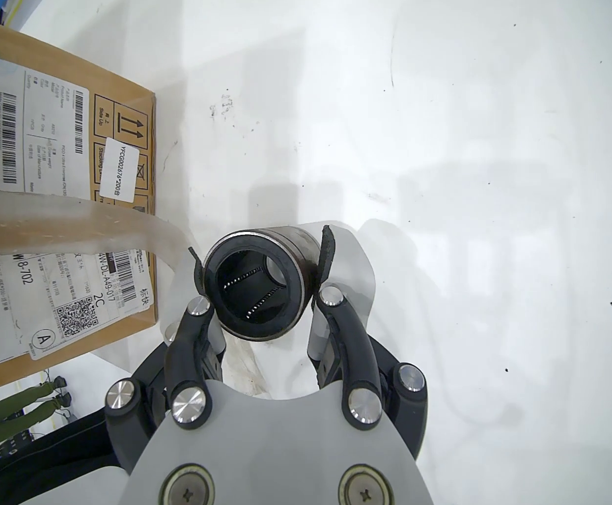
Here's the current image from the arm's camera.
Estimate how far the point at (383, 82) lies from the point at (182, 140) in the physical scene. Reply in plain English.
Going straight from the point at (182, 140) to the point at (383, 82) covers 17.4 cm.
How much distance separates the camera from the point at (208, 157)? Reply in plain English.
Judging by eye, the point at (208, 157) is 19.6 cm from the camera.
Along the viewing direction, how far away is the point at (326, 42)? Reply in plain English.
The point at (326, 42) lies at roughly 14.4 cm from the camera.
Compared with the point at (435, 21), is the point at (182, 140) closer to the camera? Write 1 for yes and 0 for no.
0
